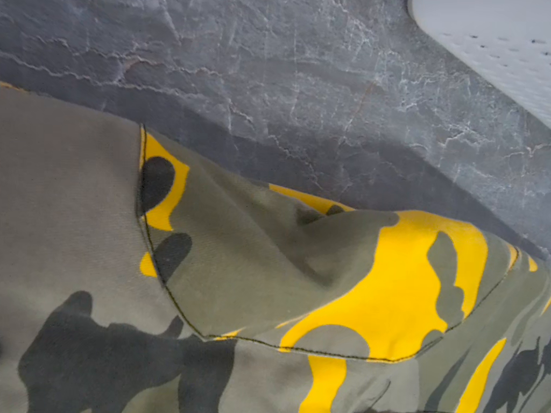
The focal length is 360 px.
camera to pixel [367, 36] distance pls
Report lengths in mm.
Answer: Pixel [367, 36] sits about 215 mm away.
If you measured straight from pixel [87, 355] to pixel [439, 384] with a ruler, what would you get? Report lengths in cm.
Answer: Best guess: 26.6 cm.
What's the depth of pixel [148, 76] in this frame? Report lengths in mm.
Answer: Estimated at 147 mm.
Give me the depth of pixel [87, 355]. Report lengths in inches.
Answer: About 4.4 in.
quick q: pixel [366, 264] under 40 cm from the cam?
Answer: yes
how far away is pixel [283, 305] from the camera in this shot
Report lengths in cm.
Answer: Pixel [283, 305] sits about 14.7 cm away.
